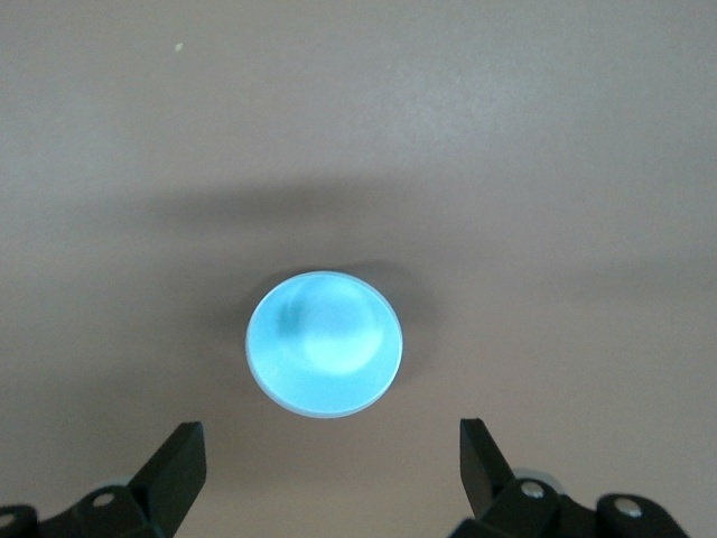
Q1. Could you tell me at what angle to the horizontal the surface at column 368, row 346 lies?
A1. about 26°

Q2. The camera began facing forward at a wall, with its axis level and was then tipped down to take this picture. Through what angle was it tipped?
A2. about 75°

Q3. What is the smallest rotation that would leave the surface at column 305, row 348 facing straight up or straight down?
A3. about 11°

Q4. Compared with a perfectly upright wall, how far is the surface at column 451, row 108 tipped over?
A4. about 90°

